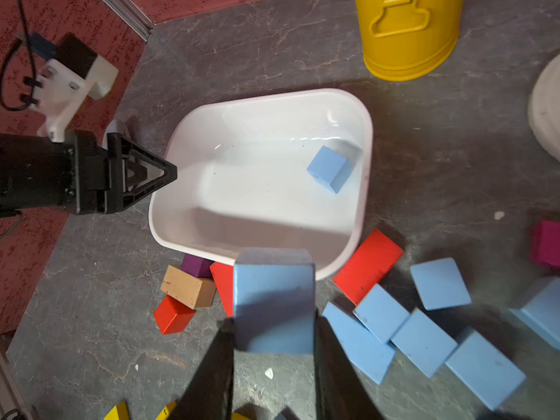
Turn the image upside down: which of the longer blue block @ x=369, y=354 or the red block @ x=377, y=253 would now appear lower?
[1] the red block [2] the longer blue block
1
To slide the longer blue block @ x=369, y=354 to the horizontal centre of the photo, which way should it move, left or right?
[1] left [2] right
1
